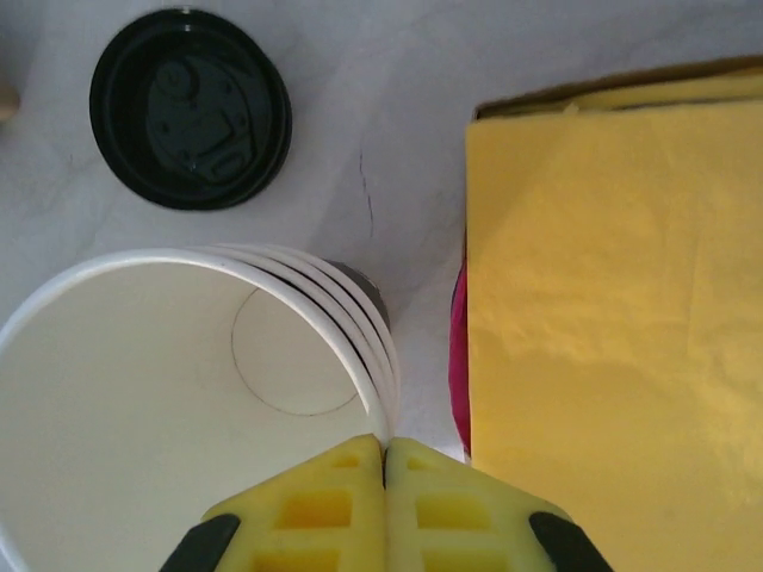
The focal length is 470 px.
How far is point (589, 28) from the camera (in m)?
0.216
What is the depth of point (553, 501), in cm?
18.9
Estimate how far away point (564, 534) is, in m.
0.058
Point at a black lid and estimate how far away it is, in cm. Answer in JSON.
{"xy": [192, 107], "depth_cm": 23.0}
